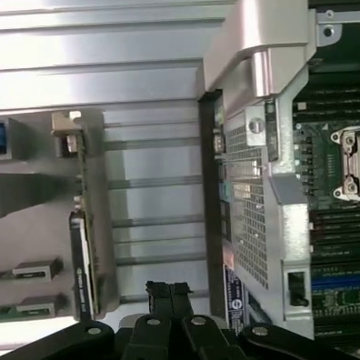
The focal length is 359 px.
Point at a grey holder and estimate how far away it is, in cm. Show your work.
Pixel: (1, 195)
Edge pixels: (11, 173), (15, 211)
Apparent size = √((15 − 11)² + (211 − 173)²) = 38 px
Real size ≈ 2.6 cm
Depth = focal length × real size / apparent size = 359 × 2.6 / 38 = 24.6 cm
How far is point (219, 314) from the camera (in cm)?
36.0
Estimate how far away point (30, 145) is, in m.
0.353
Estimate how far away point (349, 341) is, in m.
0.362
